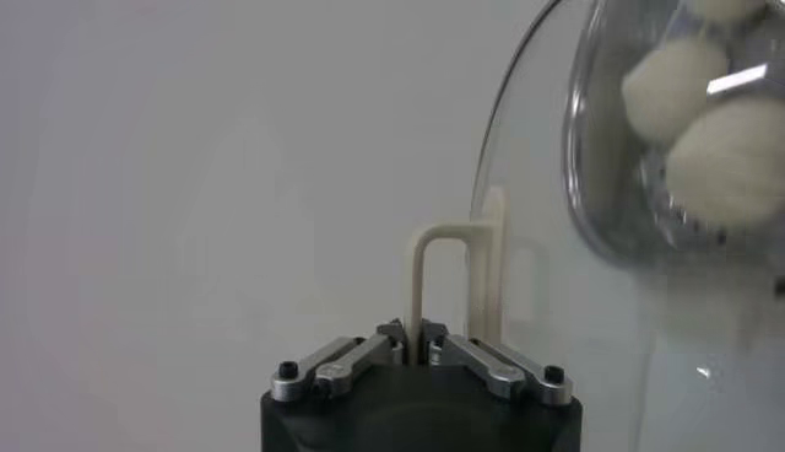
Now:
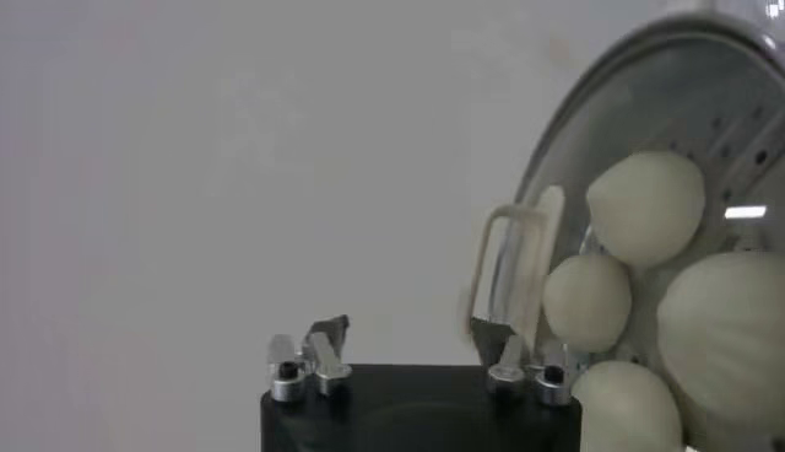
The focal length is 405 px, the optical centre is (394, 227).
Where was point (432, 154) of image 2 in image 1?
[476, 24]
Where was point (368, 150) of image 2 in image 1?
[411, 26]
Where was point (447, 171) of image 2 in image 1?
[493, 40]
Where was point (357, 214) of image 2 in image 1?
[405, 91]
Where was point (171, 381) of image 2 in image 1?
[235, 271]
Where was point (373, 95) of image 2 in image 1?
out of view
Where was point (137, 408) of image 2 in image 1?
[206, 299]
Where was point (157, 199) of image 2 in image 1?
[205, 94]
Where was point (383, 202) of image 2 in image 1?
[430, 77]
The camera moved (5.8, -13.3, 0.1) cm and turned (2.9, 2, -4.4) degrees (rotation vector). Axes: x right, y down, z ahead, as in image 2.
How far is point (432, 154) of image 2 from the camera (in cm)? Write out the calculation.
Match in image 1: (476, 24)
Lens distortion: small
Without the rotation = (476, 24) rotated by (-2.9, -2, 4.4) degrees = (474, 56)
Shift in y = 56 - 154 = -98 px
Pixels from centre = 56 - 227 = -171 px
Depth = (focal length * move down - pixels from centre * move ahead) / shift = (405 * (-13.3) - (-171) * 0.1) / (-98) = (-5386.5 - (-17.1)) / (-98) = -5369.4 / (-98) = 54.8 cm
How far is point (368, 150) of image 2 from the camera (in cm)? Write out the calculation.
Match in image 1: (411, 26)
Lens distortion: small
Without the rotation = (411, 26) rotated by (-2.9, -2, 4.4) degrees = (411, 52)
Shift in y = 52 - 150 = -98 px
Pixels from centre = 52 - 227 = -175 px
Depth = (focal length * move down - pixels from centre * move ahead) / shift = (405 * (-13.3) - (-175) * 0.1) / (-98) = (-5386.5 - (-17.5)) / (-98) = -5369 / (-98) = 54.8 cm
